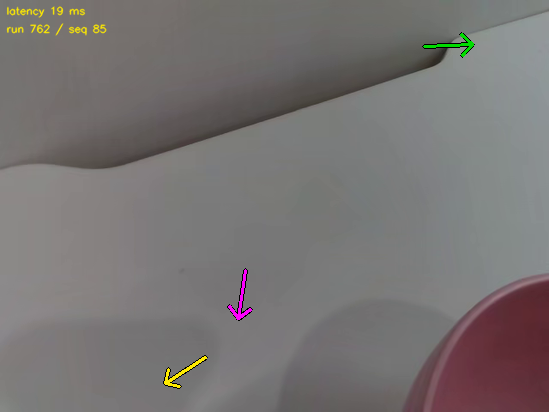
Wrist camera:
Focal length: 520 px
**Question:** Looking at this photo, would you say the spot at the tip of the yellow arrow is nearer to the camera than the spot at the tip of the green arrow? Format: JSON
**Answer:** {"estimate": true}

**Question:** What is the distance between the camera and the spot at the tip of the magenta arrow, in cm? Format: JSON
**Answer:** {"estimate_cm": 28.6}

